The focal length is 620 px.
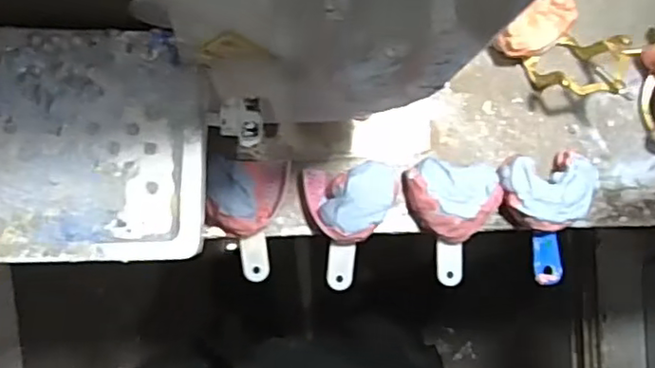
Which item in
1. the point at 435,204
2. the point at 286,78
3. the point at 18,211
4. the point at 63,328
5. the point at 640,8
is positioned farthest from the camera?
the point at 63,328

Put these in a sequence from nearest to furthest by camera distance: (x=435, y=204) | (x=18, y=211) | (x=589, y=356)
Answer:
1. (x=18, y=211)
2. (x=435, y=204)
3. (x=589, y=356)

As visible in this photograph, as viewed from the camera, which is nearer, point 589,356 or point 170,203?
point 170,203

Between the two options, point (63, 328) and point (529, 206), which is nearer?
point (529, 206)

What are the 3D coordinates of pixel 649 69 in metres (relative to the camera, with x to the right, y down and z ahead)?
(0.267, -0.095, 0.517)

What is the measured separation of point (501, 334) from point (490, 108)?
1.01m

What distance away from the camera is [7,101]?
315 mm

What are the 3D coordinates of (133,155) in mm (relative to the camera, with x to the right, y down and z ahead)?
(-100, -15, 320)

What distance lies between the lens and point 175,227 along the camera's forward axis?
0.32 metres

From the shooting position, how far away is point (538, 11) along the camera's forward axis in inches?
20.02

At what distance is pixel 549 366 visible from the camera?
1418 mm

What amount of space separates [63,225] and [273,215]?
8.09 inches

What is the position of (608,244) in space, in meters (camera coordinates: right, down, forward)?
(0.623, 0.134, 1.387)

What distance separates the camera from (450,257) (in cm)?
50.7

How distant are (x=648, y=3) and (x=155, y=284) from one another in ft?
3.47

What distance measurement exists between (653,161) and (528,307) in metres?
0.95

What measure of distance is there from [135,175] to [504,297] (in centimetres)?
123.3

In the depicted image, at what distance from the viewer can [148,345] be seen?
4.268ft

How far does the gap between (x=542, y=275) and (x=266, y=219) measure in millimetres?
233

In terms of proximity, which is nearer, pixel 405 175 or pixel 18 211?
pixel 18 211

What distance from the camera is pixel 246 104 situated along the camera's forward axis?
0.33m

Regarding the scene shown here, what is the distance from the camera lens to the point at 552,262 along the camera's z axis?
52.0 cm

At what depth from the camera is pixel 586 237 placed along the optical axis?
1.39 metres
